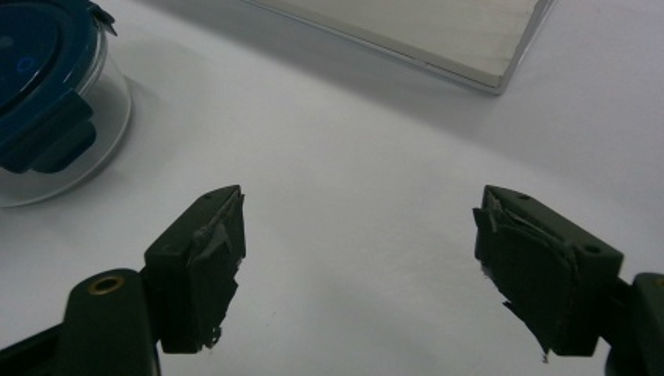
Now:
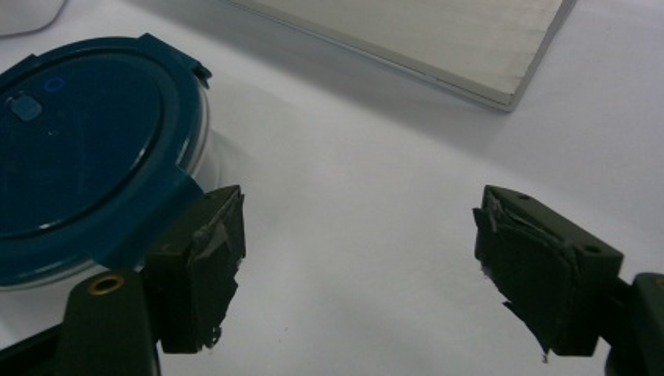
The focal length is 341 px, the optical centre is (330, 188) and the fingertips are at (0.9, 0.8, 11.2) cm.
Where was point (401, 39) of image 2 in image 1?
[389, 23]
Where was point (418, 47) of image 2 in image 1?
[407, 31]
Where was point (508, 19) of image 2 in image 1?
[497, 3]
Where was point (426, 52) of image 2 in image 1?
[414, 35]
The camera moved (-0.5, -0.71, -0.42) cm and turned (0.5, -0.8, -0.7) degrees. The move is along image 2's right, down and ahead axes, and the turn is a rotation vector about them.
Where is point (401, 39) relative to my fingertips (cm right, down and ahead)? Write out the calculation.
Match in image 1: (389, 23)
Lens distortion: small
Without the rotation = (389, 23) rotated by (-0.5, 0.8, 0.7) degrees = (396, 27)
Disparity in y = 27 - 39 = -12 px
Pixels from centre = 27 - 188 = -161 px
Depth = (focal length * move down - pixels from centre * move ahead) / disparity = (341 * (-0.71) - (-161) * (-0.42)) / (-12) = (-242.11 - 67.62) / (-12) = -309.73 / (-12) = 25.8 cm
Right of the camera = (x - centre x) * depth / focal length = (401 - 330) * 25.8 / 341 = 5.4 cm
Down from the camera = (y - centre y) * depth / focal length = (39 - 188) * 25.8 / 341 = -11.3 cm
Offset = (right, down, depth) - fingertips = (5.4, -11.3, 25.8) - (0.9, 0.8, 11.2) = (4.5, -12.1, 14.6) cm
Would the fingertips close on that exact spot? no
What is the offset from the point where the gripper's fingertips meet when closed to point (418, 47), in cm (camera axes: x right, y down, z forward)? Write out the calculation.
Match in image 1: (407, 31)
Lens distortion: small
Without the rotation = (407, 31) rotated by (-0.5, 0.8, 0.7) degrees = (414, 35)
Disparity in y = 35 - 47 = -12 px
Pixels from centre = 35 - 188 = -153 px
Depth = (focal length * move down - pixels from centre * move ahead) / disparity = (341 * (-0.71) - (-153) * (-0.42)) / (-12) = (-242.11 - 64.26) / (-12) = -306.37 / (-12) = 25.5 cm
Right of the camera = (x - centre x) * depth / focal length = (418 - 330) * 25.5 / 341 = 6.6 cm
Down from the camera = (y - centre y) * depth / focal length = (47 - 188) * 25.5 / 341 = -10.5 cm
Offset = (right, down, depth) - fingertips = (6.6, -10.5, 25.5) - (0.9, 0.8, 11.2) = (5.7, -11.3, 14.3) cm
Would the fingertips close on that exact spot? no
